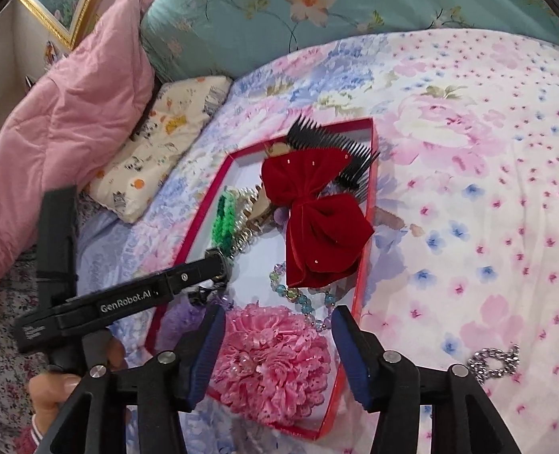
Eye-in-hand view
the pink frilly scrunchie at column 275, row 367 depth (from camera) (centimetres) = 13
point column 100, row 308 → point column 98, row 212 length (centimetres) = 55
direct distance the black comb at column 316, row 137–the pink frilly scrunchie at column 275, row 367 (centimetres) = 23
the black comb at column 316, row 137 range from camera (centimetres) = 26
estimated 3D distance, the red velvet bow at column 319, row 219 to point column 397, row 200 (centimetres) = 8
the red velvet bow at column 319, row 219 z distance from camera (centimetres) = 18
